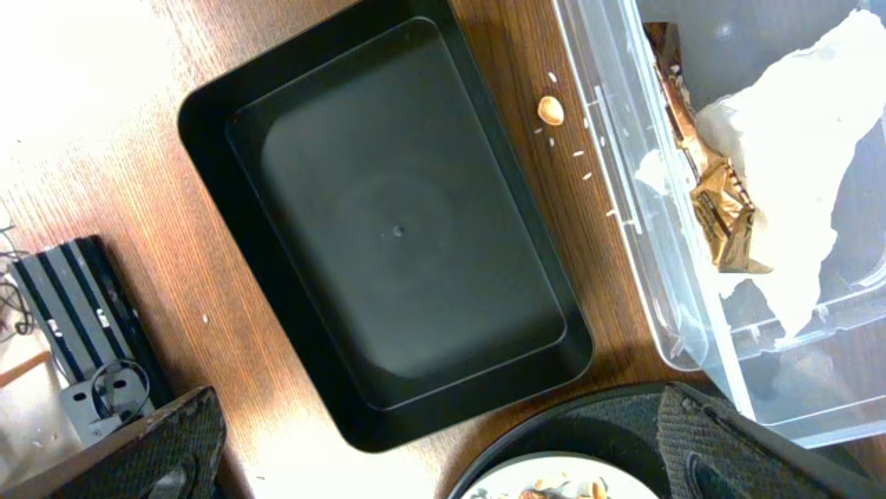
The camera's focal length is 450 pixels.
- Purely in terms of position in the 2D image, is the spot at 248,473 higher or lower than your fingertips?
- lower
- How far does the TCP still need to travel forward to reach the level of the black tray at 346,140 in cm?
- 24.5 centimeters
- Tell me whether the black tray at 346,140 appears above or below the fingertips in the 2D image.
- above
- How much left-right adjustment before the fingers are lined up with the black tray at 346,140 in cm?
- 6.8 centimeters left
